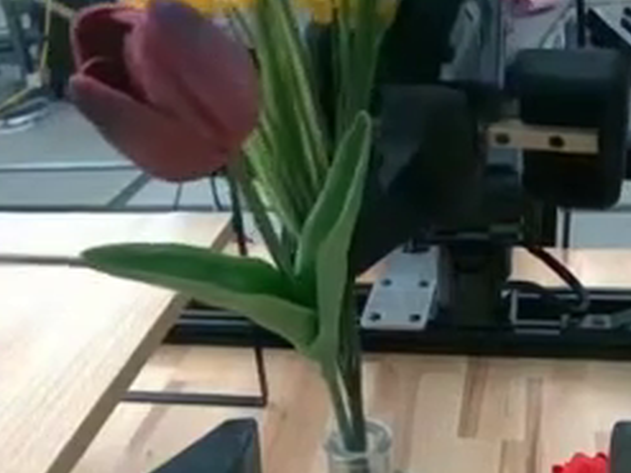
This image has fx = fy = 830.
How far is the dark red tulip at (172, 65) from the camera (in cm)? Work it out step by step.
True size ≈ 4.3 cm
Edge pixels: (110, 144), (210, 18)
Size in pixels = √((210 − 110)² + (144 − 18)²) = 161 px
Depth = focal length × true size / size in pixels = 830 × 4.3 / 161 = 22.2 cm
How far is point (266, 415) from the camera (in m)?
0.58
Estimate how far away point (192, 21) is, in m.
0.21
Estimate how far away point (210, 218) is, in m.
0.51
